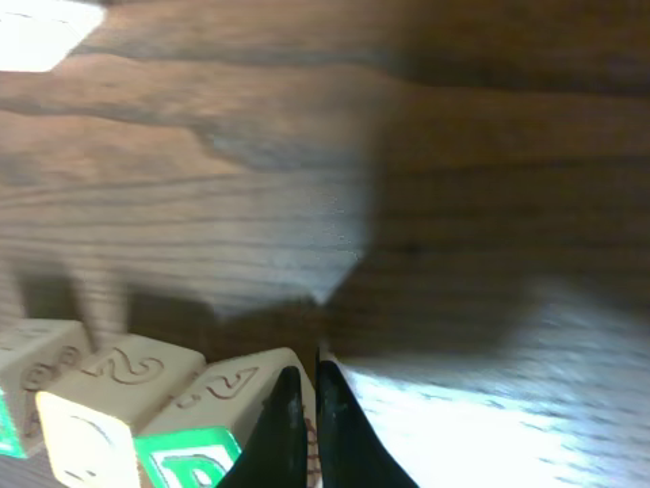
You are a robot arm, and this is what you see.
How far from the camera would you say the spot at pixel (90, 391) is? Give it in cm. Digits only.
10.3
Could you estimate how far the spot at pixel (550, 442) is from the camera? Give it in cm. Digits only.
9.3
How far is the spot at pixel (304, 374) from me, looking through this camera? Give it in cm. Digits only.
10.8
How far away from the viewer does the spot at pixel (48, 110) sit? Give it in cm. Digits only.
11.5
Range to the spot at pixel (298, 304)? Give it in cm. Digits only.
10.4
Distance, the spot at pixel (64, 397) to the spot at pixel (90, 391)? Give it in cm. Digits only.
0.6
